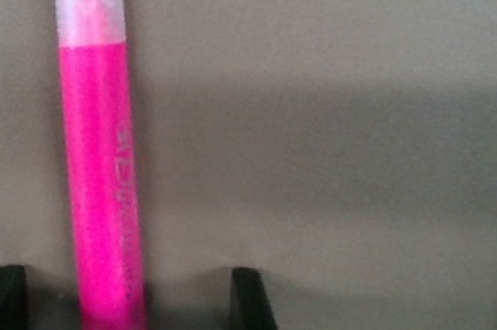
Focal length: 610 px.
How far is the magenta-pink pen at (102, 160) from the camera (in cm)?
14.1
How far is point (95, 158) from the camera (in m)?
0.136
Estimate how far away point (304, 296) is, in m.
0.151
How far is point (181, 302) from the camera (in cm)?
15.2
